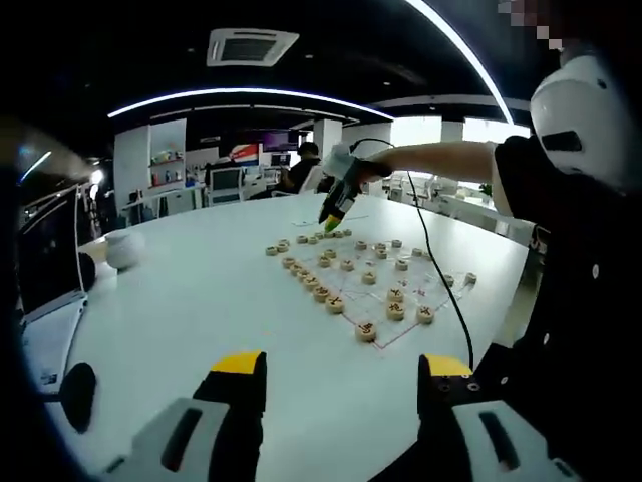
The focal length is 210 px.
**Question:** Of the two, the spot at pixel [390, 126] and the spot at pixel [349, 381], which one is farther back? Tell me briefly.
**Answer:** The spot at pixel [390, 126] is farther.

**Question:** Give me the range from the camera to the spot at pixel [419, 113]. In mm, please. Roughly is fine. Tell me briefly.
**Answer:** Approximately 4030 mm.

**Question:** How far from the camera would you say the spot at pixel [314, 202] is? In mm, please. Roughly is fine. Tell me briefly.
**Answer:** It's 1005 mm away.

**Question:** how far away is the spot at pixel [331, 257] from the camera in this shot
In mm, please. Roughly is fine. Tell me briefly.
**Answer:** Around 437 mm.

**Question:** The spot at pixel [367, 208] is how far from the camera? In mm, please. Roughly is fine. Tell me briefly.
**Answer:** 930 mm or so.

